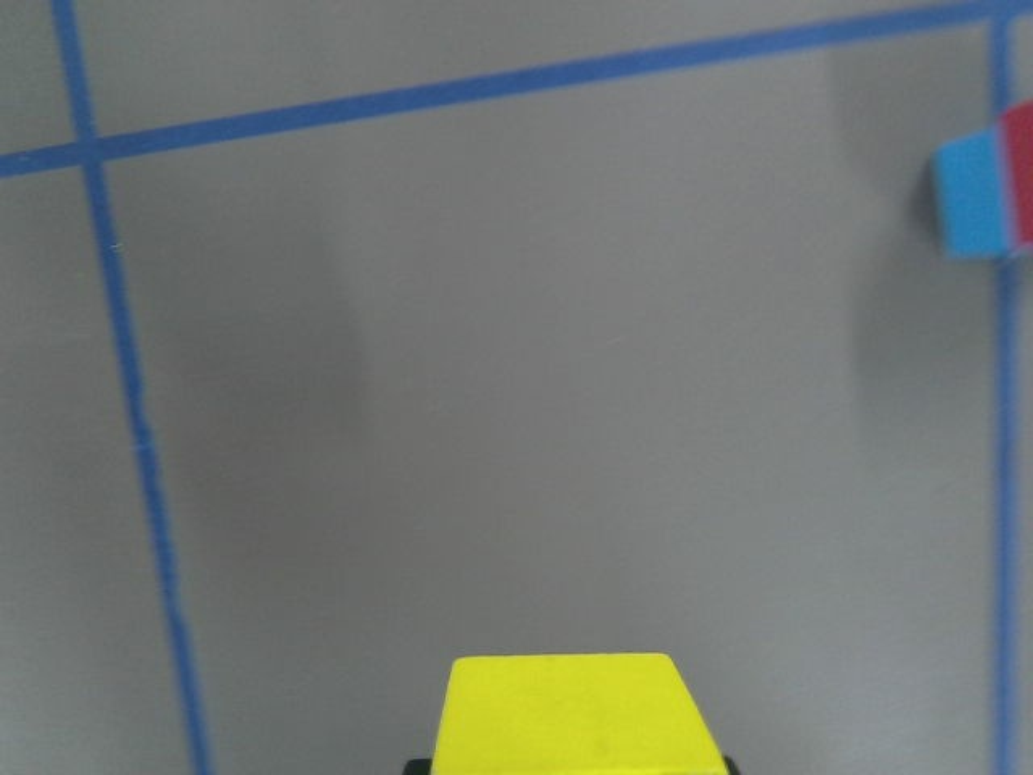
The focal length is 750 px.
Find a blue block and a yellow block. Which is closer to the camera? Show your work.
Blue block: pixel (970, 165), depth ≈ 31.0 cm
Yellow block: pixel (593, 733), depth ≈ 13.8 cm
Depths: 13.8 < 31.0
Closer: yellow block
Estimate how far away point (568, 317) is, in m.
0.344
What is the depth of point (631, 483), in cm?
35.5
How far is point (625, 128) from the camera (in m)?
0.331
